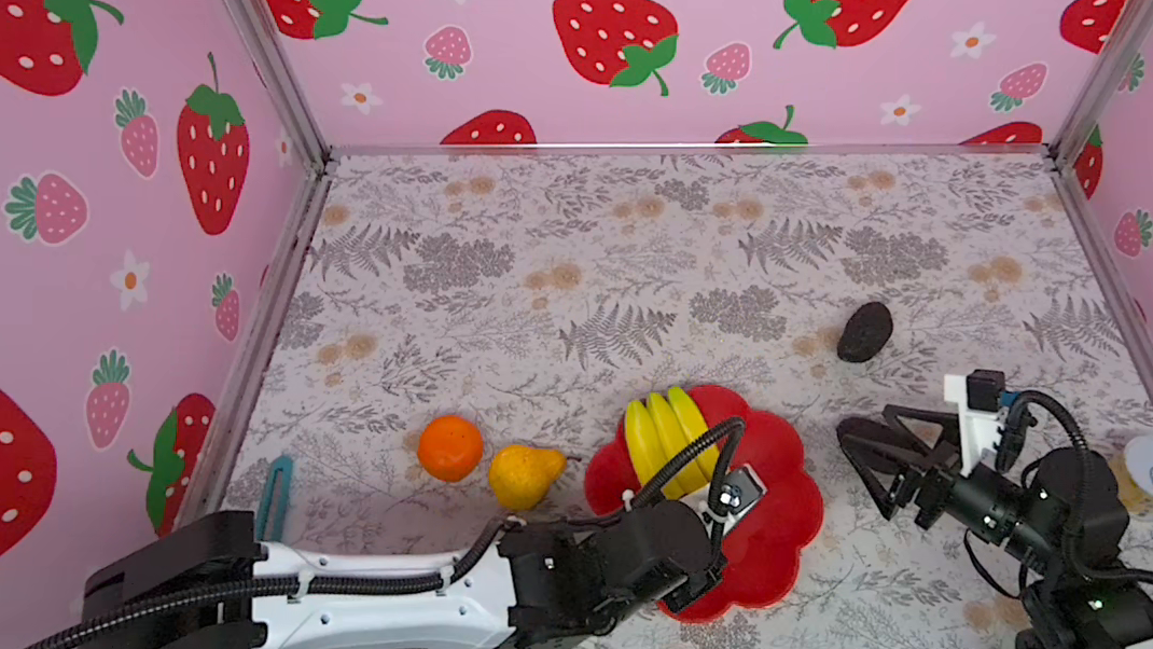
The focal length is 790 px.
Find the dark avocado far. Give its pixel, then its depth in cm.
(866, 330), 99.5 cm
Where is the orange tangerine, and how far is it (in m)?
(450, 447), 0.871 m
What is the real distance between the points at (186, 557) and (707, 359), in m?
0.65
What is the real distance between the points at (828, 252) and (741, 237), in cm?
12.4
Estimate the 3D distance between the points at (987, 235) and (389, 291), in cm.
85.3
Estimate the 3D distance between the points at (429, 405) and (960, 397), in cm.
61.6
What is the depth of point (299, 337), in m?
1.03
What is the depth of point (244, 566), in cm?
46.3
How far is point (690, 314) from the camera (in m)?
1.05
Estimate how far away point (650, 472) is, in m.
0.85
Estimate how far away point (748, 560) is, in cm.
84.6
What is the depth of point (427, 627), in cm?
51.9
